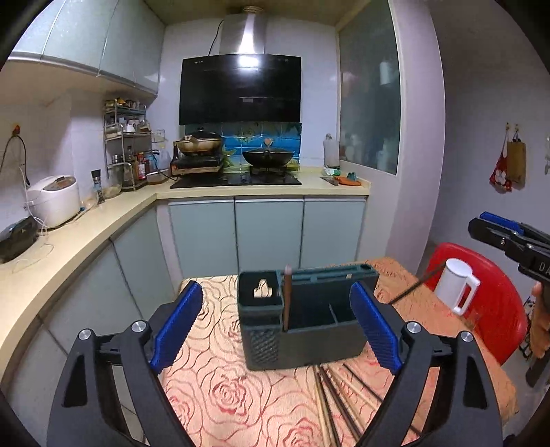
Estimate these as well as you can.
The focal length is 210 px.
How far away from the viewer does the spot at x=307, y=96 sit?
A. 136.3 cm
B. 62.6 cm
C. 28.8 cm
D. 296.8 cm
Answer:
A
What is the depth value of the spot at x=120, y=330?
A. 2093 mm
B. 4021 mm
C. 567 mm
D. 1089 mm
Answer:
C
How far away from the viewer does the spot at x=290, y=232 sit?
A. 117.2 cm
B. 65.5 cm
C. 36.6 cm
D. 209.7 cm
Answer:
A
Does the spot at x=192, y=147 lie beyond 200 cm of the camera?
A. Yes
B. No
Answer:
B
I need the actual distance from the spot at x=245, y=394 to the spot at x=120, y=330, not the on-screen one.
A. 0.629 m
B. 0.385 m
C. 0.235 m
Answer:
A
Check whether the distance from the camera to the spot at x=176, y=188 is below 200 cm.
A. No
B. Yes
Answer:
B
